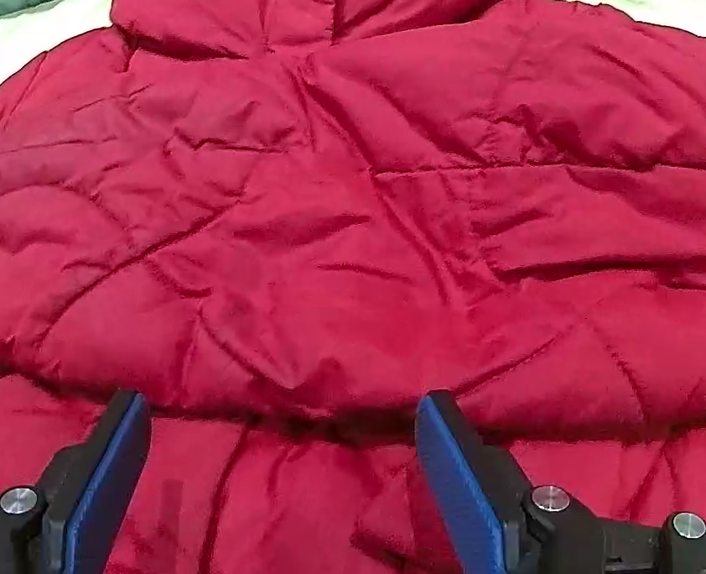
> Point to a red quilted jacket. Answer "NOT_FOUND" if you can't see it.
column 311, row 225
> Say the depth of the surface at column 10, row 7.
15.4 inches
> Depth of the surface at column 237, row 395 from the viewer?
6.2 inches
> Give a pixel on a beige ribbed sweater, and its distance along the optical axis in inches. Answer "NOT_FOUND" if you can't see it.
NOT_FOUND
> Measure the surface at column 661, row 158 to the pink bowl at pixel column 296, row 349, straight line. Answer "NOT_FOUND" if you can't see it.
NOT_FOUND
